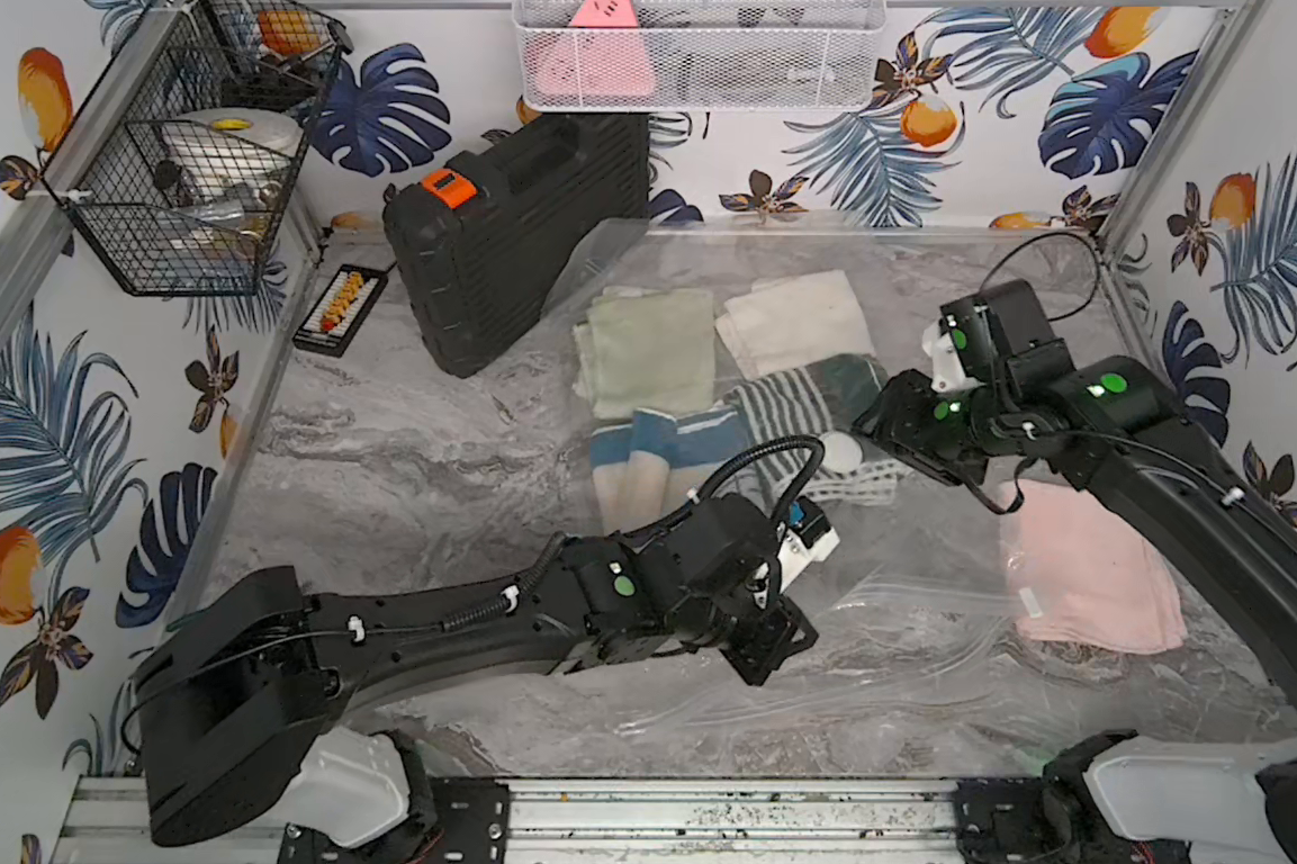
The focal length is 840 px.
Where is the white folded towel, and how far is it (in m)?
(785, 322), 1.118 m
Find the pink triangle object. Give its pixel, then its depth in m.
(603, 52), 0.906 m
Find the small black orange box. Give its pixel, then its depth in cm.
(332, 323), 111.1 cm
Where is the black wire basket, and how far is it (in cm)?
(178, 174), 85.7 cm
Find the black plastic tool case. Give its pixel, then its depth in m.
(486, 241), 0.931 m
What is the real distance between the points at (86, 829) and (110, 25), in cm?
76.4
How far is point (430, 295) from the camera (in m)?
0.92
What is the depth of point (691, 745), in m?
0.81
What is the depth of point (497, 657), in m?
0.52
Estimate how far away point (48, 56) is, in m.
0.75
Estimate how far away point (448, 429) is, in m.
1.03
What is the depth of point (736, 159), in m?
1.19
